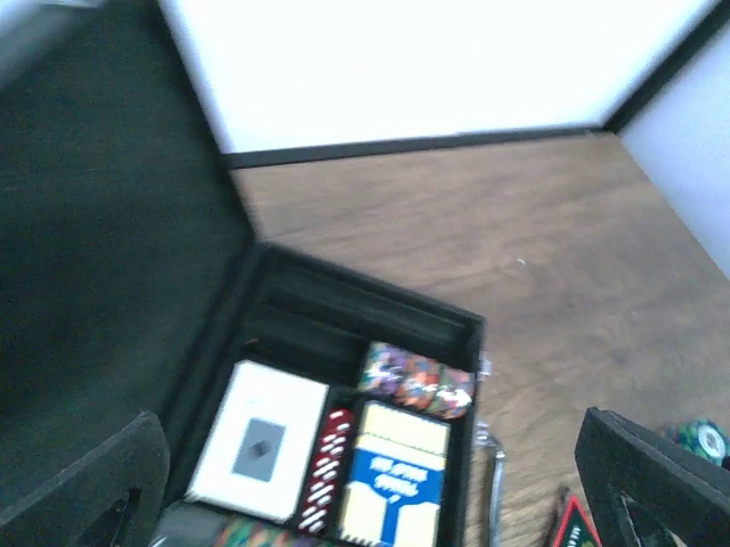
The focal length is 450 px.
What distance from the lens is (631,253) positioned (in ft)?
1.807

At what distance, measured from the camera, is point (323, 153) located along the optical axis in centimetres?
49.7

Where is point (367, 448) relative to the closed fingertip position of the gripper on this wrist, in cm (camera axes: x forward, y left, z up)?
(22.2, 0.2, -8.7)

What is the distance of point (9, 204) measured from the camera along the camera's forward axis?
0.566ft

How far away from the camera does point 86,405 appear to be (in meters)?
0.228

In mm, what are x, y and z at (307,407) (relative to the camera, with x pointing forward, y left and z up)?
(321, 45, -94)

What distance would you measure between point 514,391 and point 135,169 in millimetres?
349

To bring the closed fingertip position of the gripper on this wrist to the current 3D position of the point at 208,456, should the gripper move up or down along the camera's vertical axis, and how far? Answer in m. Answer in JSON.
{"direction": "down", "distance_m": 0.081}

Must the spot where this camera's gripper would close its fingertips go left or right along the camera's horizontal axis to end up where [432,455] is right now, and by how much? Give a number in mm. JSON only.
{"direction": "right", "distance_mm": 46}

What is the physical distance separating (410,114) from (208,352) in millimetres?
346

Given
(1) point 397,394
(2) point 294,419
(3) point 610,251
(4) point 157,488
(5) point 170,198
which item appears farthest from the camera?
(3) point 610,251

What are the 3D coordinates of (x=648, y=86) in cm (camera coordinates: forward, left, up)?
(64.1, -40.5, 27.8)

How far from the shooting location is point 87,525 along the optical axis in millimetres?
71

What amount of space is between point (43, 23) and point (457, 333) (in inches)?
13.34

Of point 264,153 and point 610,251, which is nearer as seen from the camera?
point 264,153

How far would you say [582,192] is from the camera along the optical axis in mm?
585

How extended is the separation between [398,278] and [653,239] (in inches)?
14.68

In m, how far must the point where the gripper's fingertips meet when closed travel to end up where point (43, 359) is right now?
0.180

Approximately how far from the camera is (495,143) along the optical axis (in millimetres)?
591

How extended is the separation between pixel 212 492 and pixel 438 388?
171 mm

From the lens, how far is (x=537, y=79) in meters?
0.539

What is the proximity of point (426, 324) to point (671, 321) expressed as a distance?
0.319 metres

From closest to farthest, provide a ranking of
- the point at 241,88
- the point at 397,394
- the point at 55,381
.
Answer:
1. the point at 55,381
2. the point at 397,394
3. the point at 241,88

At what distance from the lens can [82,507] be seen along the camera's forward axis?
6.9cm

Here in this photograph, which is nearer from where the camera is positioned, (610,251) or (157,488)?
(157,488)

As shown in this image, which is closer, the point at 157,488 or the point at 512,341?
the point at 157,488

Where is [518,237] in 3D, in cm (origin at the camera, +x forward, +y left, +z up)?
(50.8, -16.9, 4.5)
